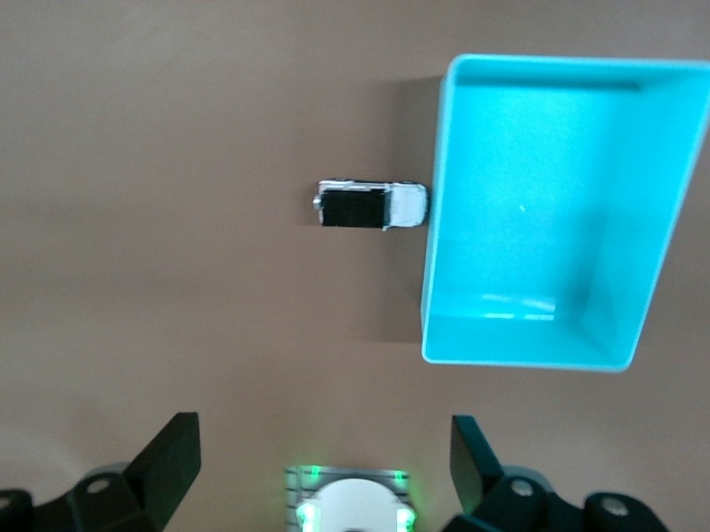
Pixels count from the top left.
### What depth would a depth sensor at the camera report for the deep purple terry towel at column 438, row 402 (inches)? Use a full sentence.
I can't answer that: there isn't a deep purple terry towel in the photo.

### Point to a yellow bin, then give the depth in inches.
I can't spot any yellow bin.

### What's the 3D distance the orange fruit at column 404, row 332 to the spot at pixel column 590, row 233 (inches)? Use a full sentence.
I can't tell, because I don't see any orange fruit.

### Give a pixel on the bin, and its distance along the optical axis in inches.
column 433, row 267, 18.2 in

